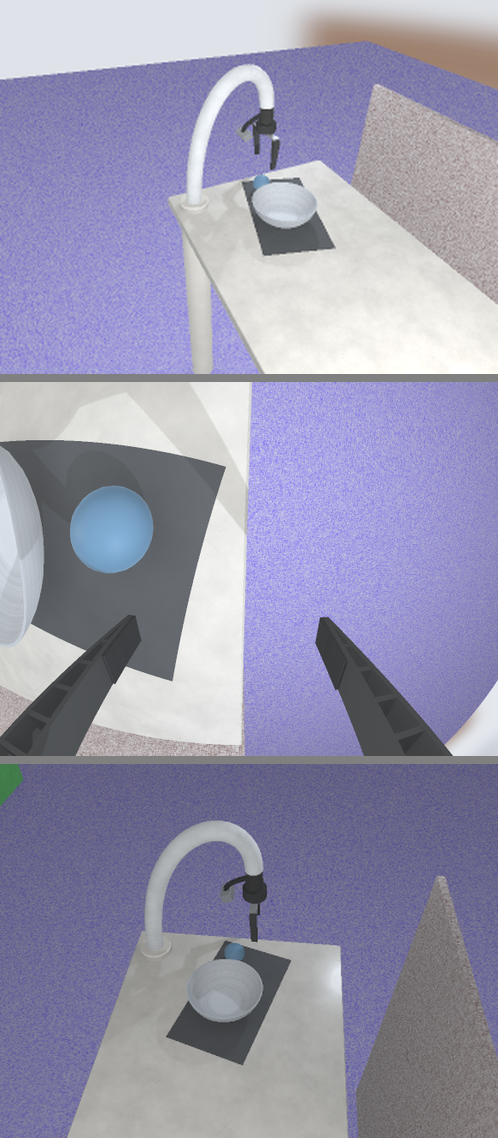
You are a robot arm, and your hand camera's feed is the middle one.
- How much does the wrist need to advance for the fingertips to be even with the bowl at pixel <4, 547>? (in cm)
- 5.1 cm.
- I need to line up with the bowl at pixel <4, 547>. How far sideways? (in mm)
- Left 252 mm.
